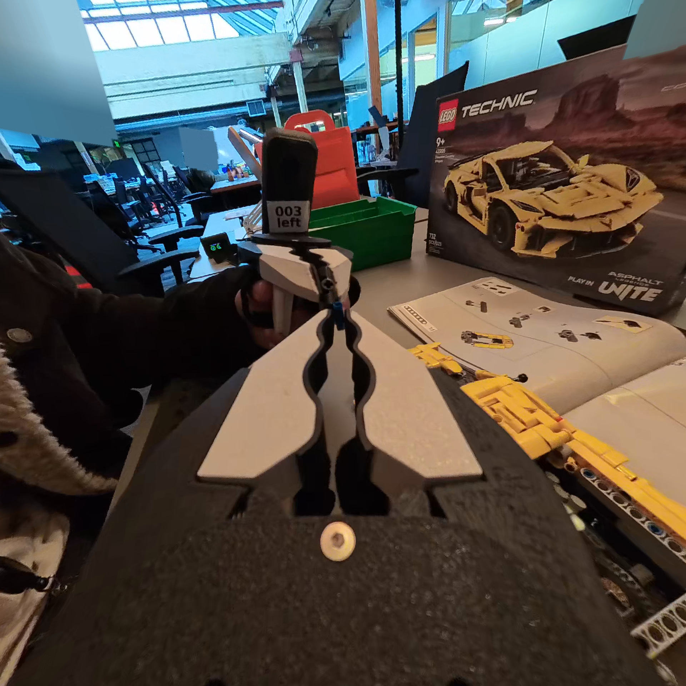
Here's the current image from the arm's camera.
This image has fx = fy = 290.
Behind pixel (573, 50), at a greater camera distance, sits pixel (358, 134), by 2.51 m.
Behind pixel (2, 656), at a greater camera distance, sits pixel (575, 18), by 2.93 m.
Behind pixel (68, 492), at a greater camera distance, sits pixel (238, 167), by 2.91 m.
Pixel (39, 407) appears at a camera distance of 0.25 m.
